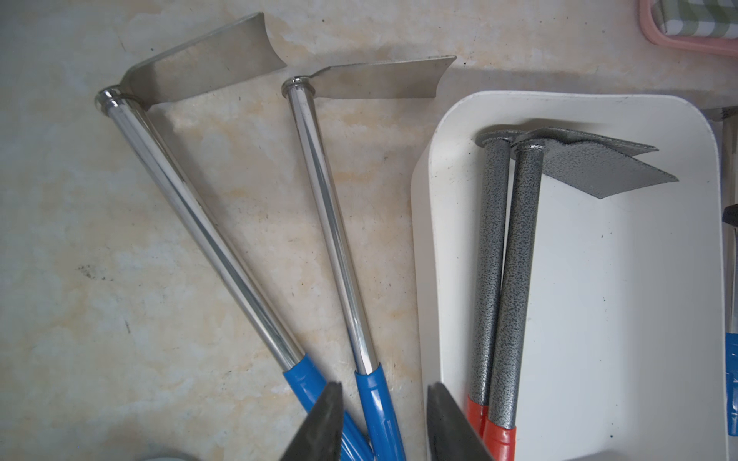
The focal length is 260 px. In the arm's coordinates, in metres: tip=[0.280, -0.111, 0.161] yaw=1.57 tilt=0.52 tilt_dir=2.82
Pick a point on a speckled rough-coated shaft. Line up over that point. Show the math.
Speckled rough-coated shaft: pixel (529, 165)
Spot straight below the gripper: (347, 304)
Error right in the picture ≈ 0.157 m
Error up in the picture ≈ 0.111 m
Picture right, in the arm's axes = (cos(yaw), sin(yaw)) = (cos(1.57), sin(1.57)) = (0.001, 1.000)
Picture up, in the arm's axes = (-sin(yaw), cos(yaw)) = (-1.000, 0.001)
Move = error right * picture right + error up * picture up = 0.157 * (0.001, 1.000) + 0.111 * (-1.000, 0.001) = (-0.111, 0.157) m
New position = tip + move = (0.280, -0.111) + (-0.111, 0.157) = (0.169, 0.046) m
Distance to move = sqrt((-0.111)^2 + 0.157^2) = 0.192 m
Lined up before the move (within 0.02 m)? 0.192 >= 0.02, so no
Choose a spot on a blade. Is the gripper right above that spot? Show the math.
Blade: pixel (231, 55)
Spot straight below the gripper: (347, 304)
Error right in the picture ≈ -0.089 m
Error up in the picture ≈ 0.185 m
Picture right, in the arm's axes = (cos(yaw), sin(yaw)) = (cos(1.57), sin(1.57)) = (0.001, 1.000)
Picture up, in the arm's axes = (-sin(yaw), cos(yaw)) = (-1.000, 0.001)
Move = error right * picture right + error up * picture up = -0.089 * (0.001, 1.000) + 0.185 * (-1.000, 0.001) = (-0.185, -0.089) m
New position = tip + move = (0.280, -0.111) + (-0.185, -0.089) = (0.095, -0.200) m
Distance to move = sqrt((-0.185)^2 + (-0.089)^2) = 0.205 m
Lined up (within 0.02 m)? 0.205 >= 0.02, so no
